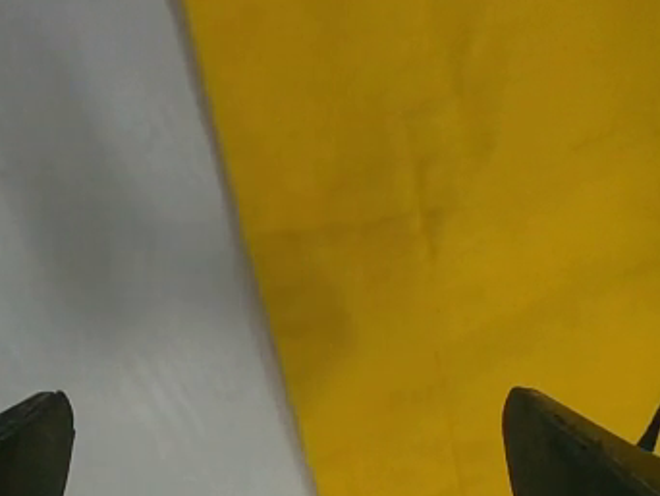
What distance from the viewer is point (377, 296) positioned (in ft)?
0.631

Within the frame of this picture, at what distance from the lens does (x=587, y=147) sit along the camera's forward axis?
0.663 ft

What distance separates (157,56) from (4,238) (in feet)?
0.167

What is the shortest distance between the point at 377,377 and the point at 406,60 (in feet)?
0.261

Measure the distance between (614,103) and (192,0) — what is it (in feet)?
0.363

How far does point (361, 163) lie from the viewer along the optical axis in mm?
182

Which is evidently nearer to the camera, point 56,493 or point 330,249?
point 56,493

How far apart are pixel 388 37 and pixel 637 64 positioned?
0.227 ft

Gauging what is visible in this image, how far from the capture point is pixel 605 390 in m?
0.226

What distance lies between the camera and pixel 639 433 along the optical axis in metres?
0.235

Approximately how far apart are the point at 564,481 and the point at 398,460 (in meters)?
0.096

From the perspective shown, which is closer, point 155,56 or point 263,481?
point 155,56

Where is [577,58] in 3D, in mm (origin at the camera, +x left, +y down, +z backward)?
(-61, -46, -195)

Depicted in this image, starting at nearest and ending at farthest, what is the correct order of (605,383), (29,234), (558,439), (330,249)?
(558,439) < (29,234) < (330,249) < (605,383)

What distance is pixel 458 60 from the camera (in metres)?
0.184

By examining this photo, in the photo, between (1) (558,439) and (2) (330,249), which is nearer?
(1) (558,439)

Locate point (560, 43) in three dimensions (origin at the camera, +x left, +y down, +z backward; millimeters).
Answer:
(-56, -49, -192)

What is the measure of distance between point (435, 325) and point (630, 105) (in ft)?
0.248

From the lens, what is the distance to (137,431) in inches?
7.09

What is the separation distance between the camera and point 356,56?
17.6 centimetres

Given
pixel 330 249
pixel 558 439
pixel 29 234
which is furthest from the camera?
pixel 330 249

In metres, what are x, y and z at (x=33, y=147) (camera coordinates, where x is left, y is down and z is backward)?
(0.062, -0.021, -0.157)

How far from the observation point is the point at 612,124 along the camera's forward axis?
0.665ft
